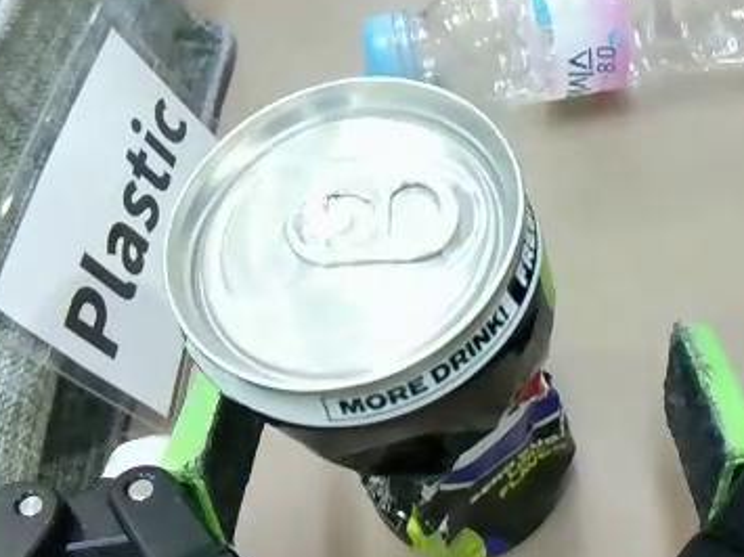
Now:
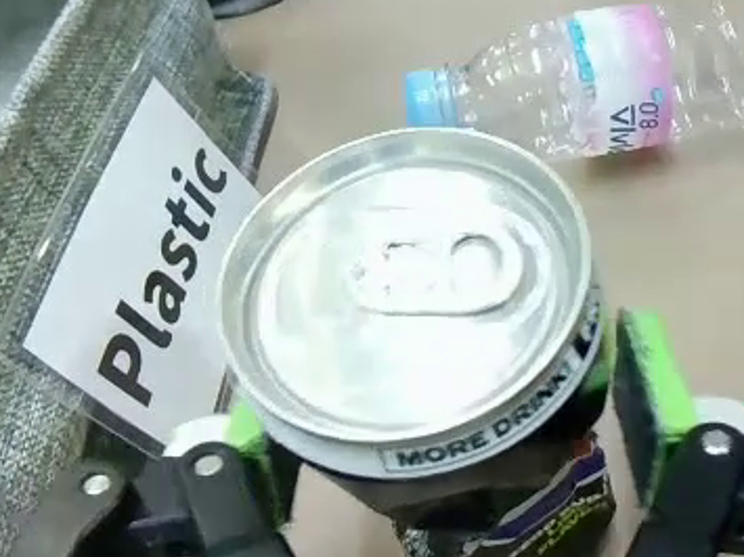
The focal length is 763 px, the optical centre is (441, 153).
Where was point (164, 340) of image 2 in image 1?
[128, 291]
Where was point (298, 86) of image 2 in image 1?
[257, 34]
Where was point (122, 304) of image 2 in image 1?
[86, 257]
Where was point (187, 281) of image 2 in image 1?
[150, 232]
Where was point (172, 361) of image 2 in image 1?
[137, 312]
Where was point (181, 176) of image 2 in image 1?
[141, 128]
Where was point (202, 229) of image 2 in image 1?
[163, 179]
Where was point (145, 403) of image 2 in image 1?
[112, 355]
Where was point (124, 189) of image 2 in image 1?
[85, 142]
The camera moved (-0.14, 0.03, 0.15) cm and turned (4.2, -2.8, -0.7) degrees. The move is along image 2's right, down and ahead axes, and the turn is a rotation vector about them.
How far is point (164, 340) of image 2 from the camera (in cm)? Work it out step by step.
In image 1: (128, 291)
Lens distortion: too large to triangulate
Depth by eye ≈ 21.7 cm
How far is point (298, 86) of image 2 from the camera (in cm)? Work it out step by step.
In image 1: (257, 34)
Lens distortion: small
Corrected for the turn = (257, 34) rotated by (-4.2, 2.8, 0.7) degrees = (299, 90)
Shift in y = 90 - 86 = 4 px, too small to triangulate
Depth by eye ≈ 35.6 cm
